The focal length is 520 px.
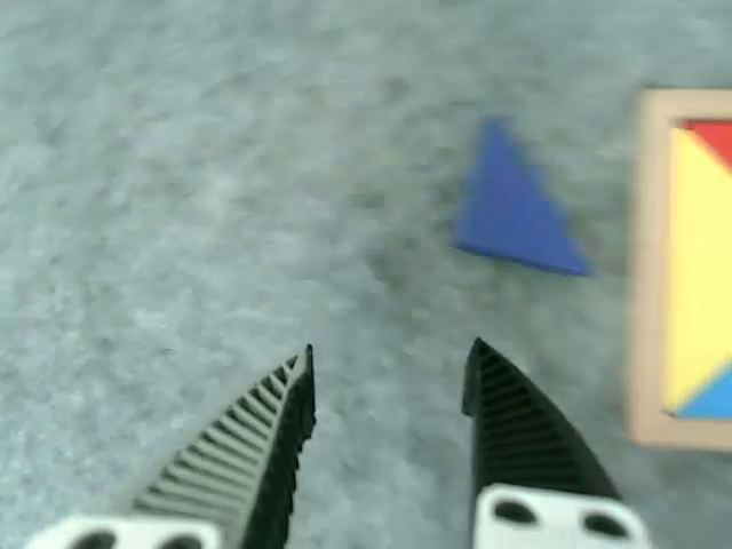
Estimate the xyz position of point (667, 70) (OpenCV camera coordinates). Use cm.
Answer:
(10.6, -6.8, 17.8)

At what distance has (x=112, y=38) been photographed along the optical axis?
0.190 m

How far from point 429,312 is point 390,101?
0.077 m

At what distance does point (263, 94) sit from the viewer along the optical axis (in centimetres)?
18.7

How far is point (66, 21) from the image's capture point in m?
0.192

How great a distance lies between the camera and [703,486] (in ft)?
0.597

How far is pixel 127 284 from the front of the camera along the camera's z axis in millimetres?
189

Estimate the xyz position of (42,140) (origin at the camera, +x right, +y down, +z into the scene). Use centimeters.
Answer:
(-11.6, -4.9, 19.4)

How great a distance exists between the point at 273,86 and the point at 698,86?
0.147 metres

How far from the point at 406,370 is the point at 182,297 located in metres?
0.085

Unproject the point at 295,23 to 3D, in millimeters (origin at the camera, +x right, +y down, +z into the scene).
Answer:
(-21, -89, 187)

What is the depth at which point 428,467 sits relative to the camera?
18.5cm

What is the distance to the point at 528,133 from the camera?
0.182 meters

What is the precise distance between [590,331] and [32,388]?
0.671 ft

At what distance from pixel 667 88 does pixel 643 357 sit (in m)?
0.092

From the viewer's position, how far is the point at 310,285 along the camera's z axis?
7.28 inches

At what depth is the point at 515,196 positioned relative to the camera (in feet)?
0.583

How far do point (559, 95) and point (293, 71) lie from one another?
0.094 metres
